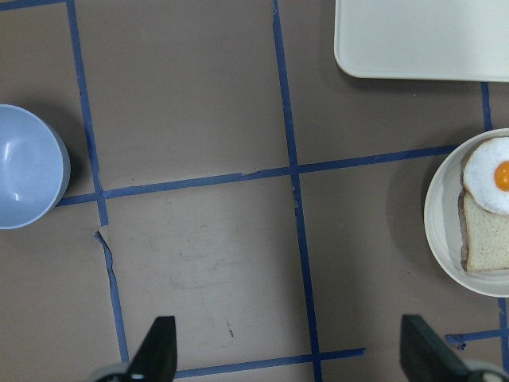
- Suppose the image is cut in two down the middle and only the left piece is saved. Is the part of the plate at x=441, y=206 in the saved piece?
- No
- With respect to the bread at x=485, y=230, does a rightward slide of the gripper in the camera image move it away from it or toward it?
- Toward it
